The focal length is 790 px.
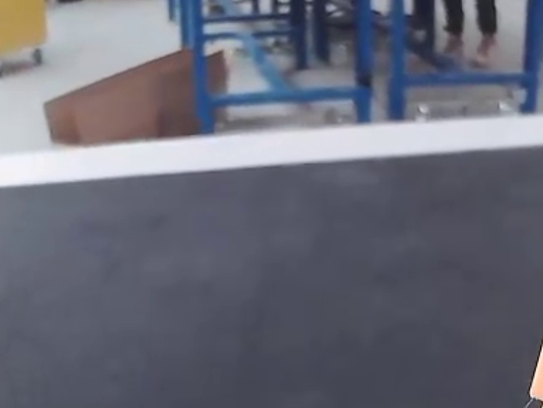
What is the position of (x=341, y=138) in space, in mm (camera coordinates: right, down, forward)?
(96, -89, 1065)

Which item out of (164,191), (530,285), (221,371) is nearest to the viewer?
(221,371)

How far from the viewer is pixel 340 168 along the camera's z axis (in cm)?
95.6

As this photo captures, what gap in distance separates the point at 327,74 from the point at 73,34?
7.331 feet

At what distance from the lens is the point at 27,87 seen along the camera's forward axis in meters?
4.148

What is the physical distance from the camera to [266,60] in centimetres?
368.0

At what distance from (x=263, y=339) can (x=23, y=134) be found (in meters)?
3.042

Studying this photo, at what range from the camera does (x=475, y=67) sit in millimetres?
3939

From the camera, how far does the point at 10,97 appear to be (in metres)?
4.009

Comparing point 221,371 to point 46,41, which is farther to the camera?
point 46,41

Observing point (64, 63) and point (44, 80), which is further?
point (64, 63)

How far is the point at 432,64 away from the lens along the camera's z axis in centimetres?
392.8

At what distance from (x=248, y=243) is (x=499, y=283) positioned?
251 mm

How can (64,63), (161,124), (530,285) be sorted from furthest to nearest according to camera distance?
(64,63) → (161,124) → (530,285)

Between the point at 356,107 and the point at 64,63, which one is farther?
the point at 64,63

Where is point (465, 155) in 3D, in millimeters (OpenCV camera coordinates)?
(253, -63, 998)

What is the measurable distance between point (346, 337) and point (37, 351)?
0.817 feet

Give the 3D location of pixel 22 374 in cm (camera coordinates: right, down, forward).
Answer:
(-19.3, 13.3, 57.1)

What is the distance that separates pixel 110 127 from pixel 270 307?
2347 millimetres

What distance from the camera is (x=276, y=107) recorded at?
3.450 m

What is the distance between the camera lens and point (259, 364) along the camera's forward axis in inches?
23.11

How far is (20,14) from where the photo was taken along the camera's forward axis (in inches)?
174.84

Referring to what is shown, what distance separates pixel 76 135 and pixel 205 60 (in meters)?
0.568
